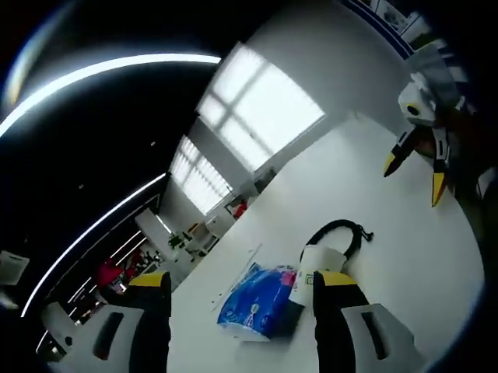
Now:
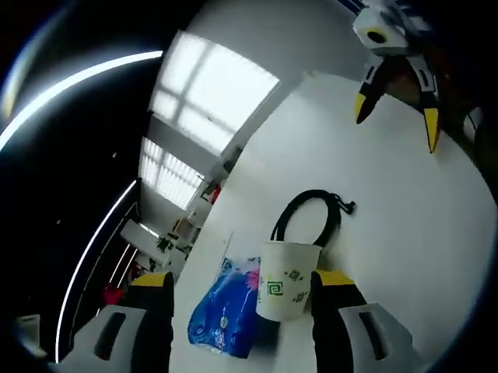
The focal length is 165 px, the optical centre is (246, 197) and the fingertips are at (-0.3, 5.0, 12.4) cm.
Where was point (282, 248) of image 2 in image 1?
[323, 251]
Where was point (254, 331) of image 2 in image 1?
[282, 316]
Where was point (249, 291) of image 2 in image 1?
[281, 285]
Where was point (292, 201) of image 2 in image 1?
[325, 226]
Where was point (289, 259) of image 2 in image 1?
[325, 259]
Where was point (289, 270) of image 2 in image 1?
[323, 267]
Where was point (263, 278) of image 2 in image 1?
[302, 272]
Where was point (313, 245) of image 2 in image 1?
[343, 255]
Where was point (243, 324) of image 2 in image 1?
[275, 309]
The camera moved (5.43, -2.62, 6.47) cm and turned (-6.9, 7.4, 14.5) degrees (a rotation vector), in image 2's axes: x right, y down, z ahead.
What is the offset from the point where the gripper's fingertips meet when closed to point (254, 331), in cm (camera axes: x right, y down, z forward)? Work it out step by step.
Match in image 1: (282, 316)
Lens distortion: too large to triangulate
Depth ~ 15.1 cm
Right of the camera ~ 1.0 cm
Down from the camera ~ 16.2 cm
From the fingertips = (right, down, depth) - fingertips = (1.0, 16.2, 15.1) - (-0.3, 5.0, 12.4) = (1.3, 11.2, 2.7) cm
Between the fingers? no
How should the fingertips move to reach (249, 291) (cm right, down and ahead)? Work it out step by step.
Match in image 1: (281, 285)
Lens distortion: large, but it has little effect on this depth
Without the rotation = (281, 285) rotated by (6.9, -7.4, -14.5) degrees = (275, 251)
Disparity in y = 251 - 291 = -40 px
Pixels from centre = 251 - 197 = 54 px
Depth = (focal length * move down - pixels from centre * move ahead) / disparity = (165 * (-2.62) - 54 * 6.47) / (-40) = (-432.3 - 349.38) / (-40) = -781.68 / (-40) = 19.5 cm
Right of the camera ~ 0.4 cm
Down from the camera ~ 12.4 cm
From the fingertips = (right, down, depth) - fingertips = (0.4, 12.4, 19.5) - (-0.3, 5.0, 12.4) = (0.7, 7.4, 7.1) cm
Between the fingers? no
